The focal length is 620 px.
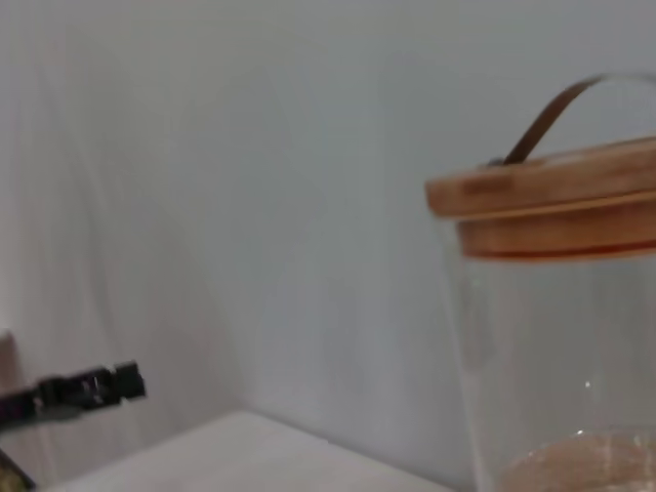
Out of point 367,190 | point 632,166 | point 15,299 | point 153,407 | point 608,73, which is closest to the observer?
point 632,166

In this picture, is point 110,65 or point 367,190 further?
point 110,65

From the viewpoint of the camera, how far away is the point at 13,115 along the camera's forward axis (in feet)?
3.937

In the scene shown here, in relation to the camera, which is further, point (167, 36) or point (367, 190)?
point (167, 36)

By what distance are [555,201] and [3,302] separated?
61.75 inches

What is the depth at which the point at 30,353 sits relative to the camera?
4.754ft

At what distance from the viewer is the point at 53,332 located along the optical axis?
1.309m

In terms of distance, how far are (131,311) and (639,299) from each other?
83.8 centimetres

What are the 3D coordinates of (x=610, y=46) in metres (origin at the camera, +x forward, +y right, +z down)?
(0.412, 0.181, -0.132)

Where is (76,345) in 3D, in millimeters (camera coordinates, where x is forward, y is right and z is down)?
(1235, -510, 194)

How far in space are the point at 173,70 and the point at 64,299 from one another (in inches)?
25.01

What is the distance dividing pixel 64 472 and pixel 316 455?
1022mm

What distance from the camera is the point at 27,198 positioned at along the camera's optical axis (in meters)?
1.246

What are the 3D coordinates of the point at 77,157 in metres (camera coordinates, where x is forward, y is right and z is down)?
(1.047, -0.431, -0.151)

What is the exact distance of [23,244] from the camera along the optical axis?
1.323 metres

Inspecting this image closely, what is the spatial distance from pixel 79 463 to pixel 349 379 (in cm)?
95.4

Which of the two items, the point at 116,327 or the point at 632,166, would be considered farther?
the point at 116,327

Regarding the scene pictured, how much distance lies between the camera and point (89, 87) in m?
0.964

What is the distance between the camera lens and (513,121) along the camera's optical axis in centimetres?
47.6

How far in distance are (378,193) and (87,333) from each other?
80.7 cm

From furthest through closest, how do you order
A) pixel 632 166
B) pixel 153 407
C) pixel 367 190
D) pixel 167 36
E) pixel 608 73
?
pixel 153 407 → pixel 167 36 → pixel 367 190 → pixel 608 73 → pixel 632 166

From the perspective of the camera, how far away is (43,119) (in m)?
1.108

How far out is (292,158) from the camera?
2.209 feet
